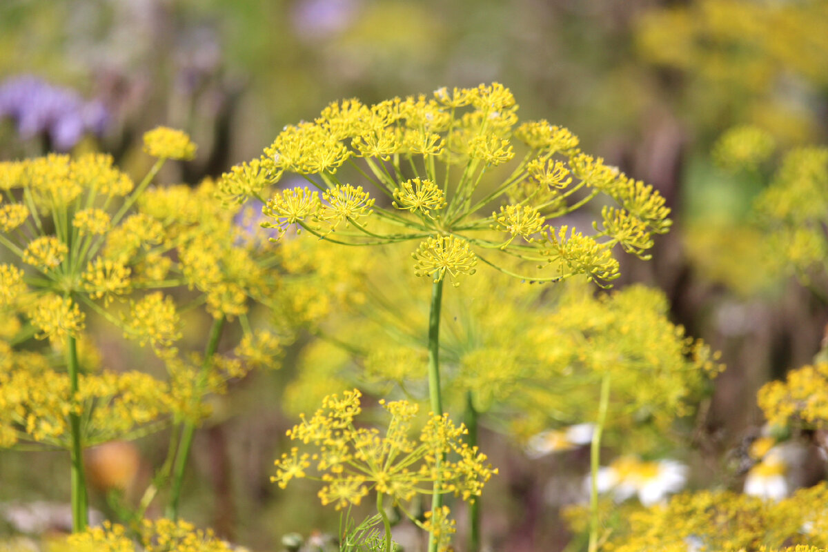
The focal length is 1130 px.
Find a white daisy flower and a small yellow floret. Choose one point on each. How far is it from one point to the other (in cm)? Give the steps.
White daisy flower: at (641, 479), depth ≈ 45.7 cm
Small yellow floret: at (169, 144), depth ≈ 35.3 cm
Difference in the image plane ≈ 20.8 cm
Depth difference = 45.7 - 35.3 = 10.4 cm
Distance = √(difference in the image plane² + depth difference²) = √(20.8² + 10.4²) = 23.3 cm
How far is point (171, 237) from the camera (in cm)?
35.4
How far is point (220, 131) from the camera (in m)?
0.530
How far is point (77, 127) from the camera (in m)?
0.491
